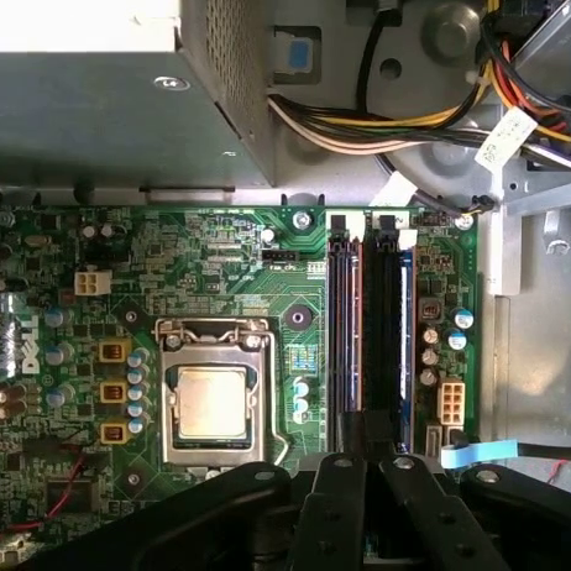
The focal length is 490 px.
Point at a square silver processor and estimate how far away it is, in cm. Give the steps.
Location: (213, 392)
Endpoints: (211, 366), (211, 439)
Apparent size = 439 − 366 = 73 px
Real size ≈ 3.3 cm
Distance from the camera = focal length × real size / apparent size = 490 × 3.3 / 73 = 22.2 cm
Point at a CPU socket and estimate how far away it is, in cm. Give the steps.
Location: (218, 360)
Endpoints: (215, 318), (215, 467)
Apparent size = 467 − 318 = 149 px
Real size ≈ 6.7 cm
Distance from the camera = focal length × real size / apparent size = 490 × 6.7 / 149 = 22.0 cm
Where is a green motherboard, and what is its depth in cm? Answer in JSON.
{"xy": [94, 299], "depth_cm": 21.9}
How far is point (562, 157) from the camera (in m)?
0.201
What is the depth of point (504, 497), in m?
0.100
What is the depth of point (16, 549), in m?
0.224
